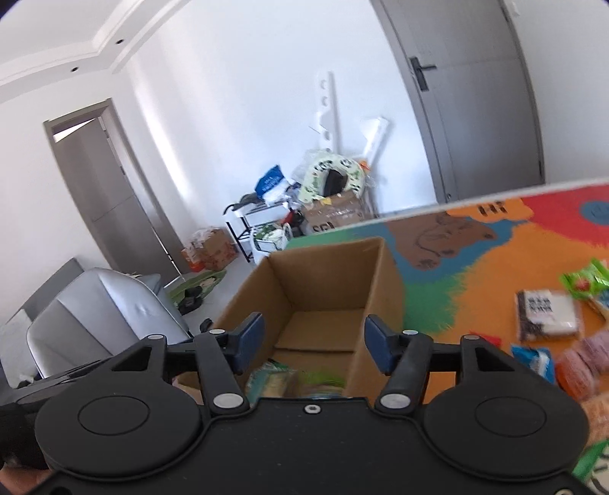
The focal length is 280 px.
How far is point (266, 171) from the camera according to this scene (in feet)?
6.97

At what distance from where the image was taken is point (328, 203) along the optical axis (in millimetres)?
1748

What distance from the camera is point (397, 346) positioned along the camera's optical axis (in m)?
0.09

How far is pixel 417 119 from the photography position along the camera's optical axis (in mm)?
1594

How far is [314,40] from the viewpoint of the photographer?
1474 millimetres

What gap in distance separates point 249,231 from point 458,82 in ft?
6.58

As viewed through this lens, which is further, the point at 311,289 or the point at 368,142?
the point at 368,142

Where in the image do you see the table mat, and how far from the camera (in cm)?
[495, 259], 33.6 cm

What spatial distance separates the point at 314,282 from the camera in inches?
14.10

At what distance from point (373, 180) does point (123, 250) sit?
2.25 metres

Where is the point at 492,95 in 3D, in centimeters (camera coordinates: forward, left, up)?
(132.9, -113.9, 99.0)

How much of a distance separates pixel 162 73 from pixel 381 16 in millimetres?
1803

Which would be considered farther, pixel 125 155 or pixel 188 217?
pixel 188 217

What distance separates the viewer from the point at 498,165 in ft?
5.15

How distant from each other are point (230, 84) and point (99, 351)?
192.6cm

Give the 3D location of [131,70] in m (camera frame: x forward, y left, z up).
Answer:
(1.860, 1.713, 1.706)

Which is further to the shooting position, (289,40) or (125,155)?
(125,155)

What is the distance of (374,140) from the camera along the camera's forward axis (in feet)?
5.39
